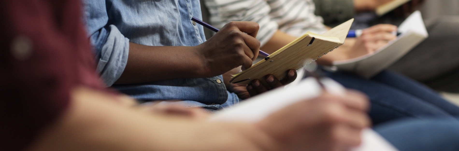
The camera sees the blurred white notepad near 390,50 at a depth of 93.9 centimetres.
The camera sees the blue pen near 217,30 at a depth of 72.5 centimetres.
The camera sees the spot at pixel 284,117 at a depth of 36.0 centimetres.
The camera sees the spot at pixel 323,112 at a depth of 35.4 centimetres.
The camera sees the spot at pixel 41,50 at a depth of 32.7 centimetres.
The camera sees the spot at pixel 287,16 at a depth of 108.8 centimetres.
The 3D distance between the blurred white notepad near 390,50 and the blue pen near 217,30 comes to 39.9 centimetres.
